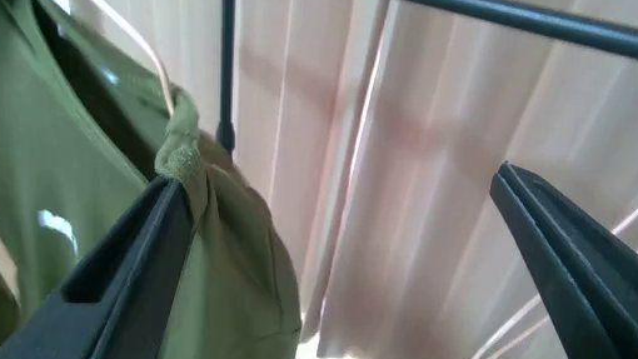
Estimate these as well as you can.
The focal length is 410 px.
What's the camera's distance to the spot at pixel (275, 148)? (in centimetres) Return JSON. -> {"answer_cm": 91.1}
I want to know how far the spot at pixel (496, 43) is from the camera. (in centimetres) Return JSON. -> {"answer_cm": 58.7}
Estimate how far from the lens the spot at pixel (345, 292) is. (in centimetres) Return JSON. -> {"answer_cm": 100.6}
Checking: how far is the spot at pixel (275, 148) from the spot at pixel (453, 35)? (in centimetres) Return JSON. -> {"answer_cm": 44.7}
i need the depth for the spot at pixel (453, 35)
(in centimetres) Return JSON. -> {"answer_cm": 61.2}
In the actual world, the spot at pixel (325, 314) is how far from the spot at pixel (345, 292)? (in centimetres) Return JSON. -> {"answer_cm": 13.3}
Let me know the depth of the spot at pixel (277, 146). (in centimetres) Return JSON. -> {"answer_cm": 90.5}
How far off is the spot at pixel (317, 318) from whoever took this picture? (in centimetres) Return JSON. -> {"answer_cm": 113.0}
